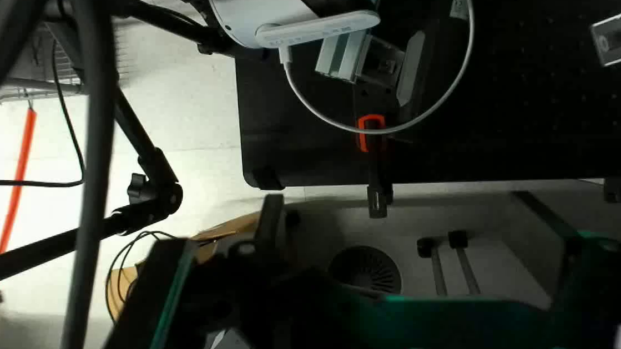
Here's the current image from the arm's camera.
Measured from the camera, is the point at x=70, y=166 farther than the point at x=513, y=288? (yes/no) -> Yes.
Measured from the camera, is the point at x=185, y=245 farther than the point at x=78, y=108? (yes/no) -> No.
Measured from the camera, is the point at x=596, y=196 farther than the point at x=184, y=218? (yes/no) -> No.
